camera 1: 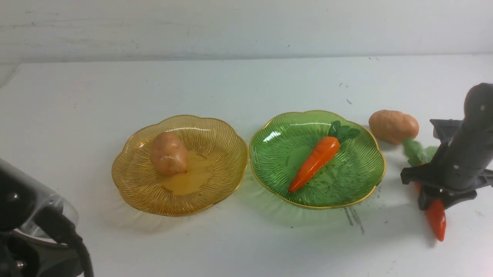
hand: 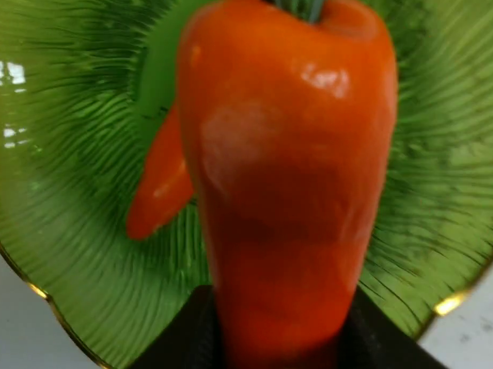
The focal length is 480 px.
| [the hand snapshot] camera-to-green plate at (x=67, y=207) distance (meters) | 0.256 |
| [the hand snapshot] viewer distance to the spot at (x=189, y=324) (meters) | 0.093 |
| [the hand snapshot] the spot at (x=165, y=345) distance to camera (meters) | 0.086 |
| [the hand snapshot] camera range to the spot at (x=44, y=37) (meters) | 0.253 |
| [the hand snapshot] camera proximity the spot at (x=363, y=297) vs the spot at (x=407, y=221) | spot at (x=363, y=297) |
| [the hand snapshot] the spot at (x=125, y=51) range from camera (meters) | 0.254 |
